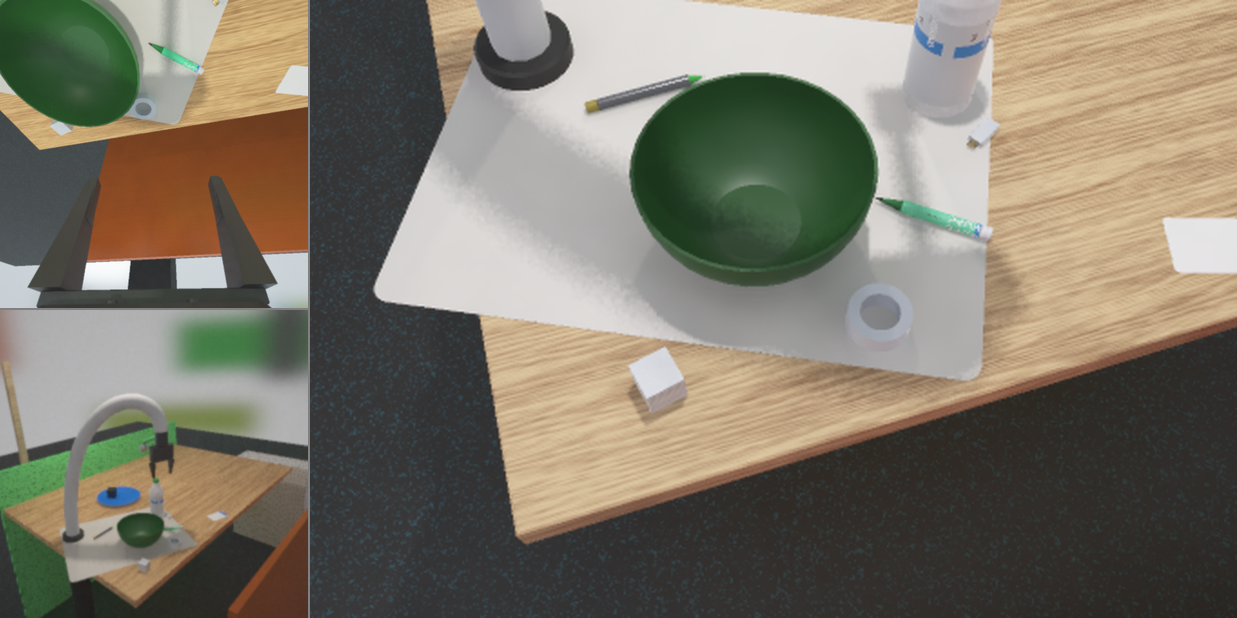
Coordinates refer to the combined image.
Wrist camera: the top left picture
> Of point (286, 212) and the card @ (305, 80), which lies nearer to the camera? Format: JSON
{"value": "card @ (305, 80)"}
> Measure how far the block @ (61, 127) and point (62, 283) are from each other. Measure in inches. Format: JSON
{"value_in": 14.4}
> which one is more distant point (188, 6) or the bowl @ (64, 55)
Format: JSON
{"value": "bowl @ (64, 55)"}
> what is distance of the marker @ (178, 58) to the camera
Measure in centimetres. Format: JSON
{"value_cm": 30.7}
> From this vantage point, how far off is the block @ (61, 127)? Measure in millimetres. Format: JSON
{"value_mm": 405}
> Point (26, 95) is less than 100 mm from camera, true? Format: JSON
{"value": false}
